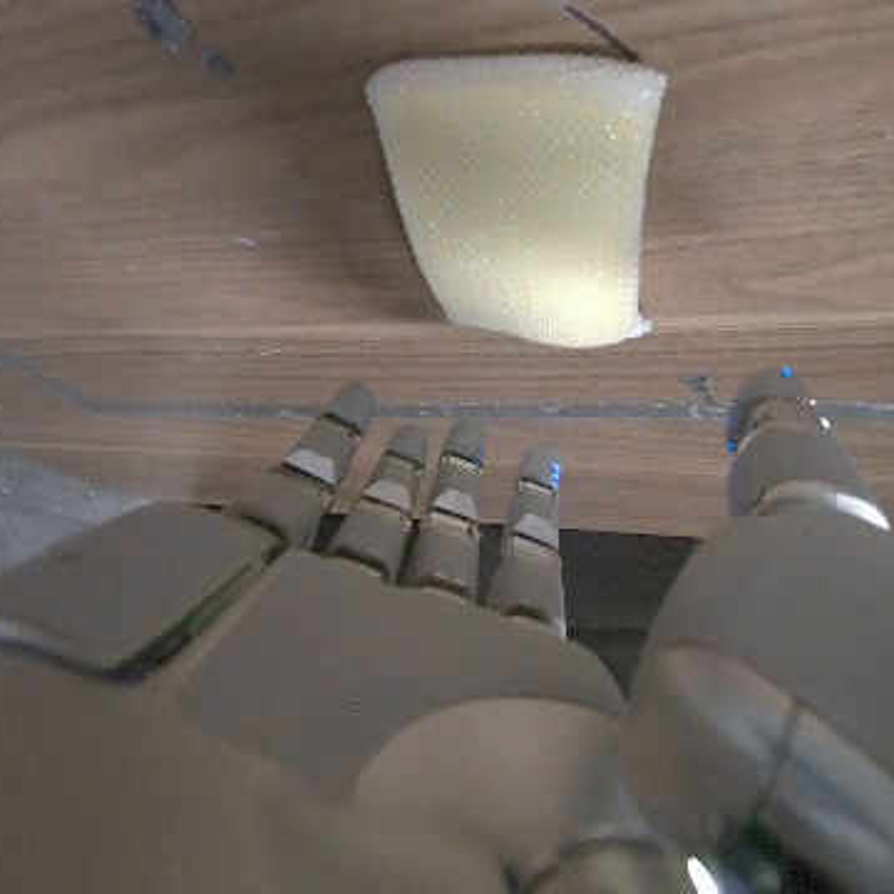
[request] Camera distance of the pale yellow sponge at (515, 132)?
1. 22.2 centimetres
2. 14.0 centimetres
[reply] 2.
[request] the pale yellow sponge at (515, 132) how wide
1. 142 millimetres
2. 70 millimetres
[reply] 2.
